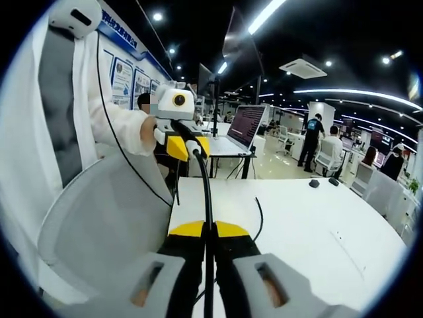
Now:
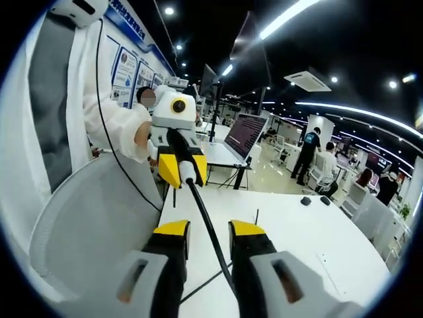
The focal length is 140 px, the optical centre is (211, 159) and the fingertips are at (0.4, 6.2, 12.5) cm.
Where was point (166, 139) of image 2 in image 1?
[170, 127]
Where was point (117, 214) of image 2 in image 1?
[128, 209]
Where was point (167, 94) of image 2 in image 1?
[168, 90]
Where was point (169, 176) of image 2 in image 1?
[178, 152]
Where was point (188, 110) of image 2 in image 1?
[188, 103]
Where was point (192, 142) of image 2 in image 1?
[194, 128]
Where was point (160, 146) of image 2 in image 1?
[167, 131]
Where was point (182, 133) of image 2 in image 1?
[183, 123]
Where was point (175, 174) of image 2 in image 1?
[183, 150]
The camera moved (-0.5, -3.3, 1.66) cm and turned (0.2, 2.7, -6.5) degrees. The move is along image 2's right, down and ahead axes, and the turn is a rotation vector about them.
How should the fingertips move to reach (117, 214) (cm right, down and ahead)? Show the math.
Match in image 1: (128, 209)
Lens distortion: too large to triangulate
Estimated depth ≈ 25.5 cm
Right of the camera ≈ -22.1 cm
Down from the camera ≈ 12.9 cm
Offset = (right, down, depth) - fingertips = (-22.1, 12.9, 25.5) - (0.4, 6.2, 12.5) = (-22.5, 6.7, 13.0) cm
Would closing now pinch that exact spot? no
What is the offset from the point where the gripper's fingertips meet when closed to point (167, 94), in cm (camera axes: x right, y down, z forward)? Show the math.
Match in image 1: (168, 90)
Lens distortion: too large to triangulate
Estimated depth ≈ 21.3 cm
Right of the camera ≈ -7.5 cm
Down from the camera ≈ -11.2 cm
Offset = (right, down, depth) - fingertips = (-7.5, -11.2, 21.3) - (0.4, 6.2, 12.5) = (-7.9, -17.4, 8.8) cm
Would closing now pinch that exact spot? no
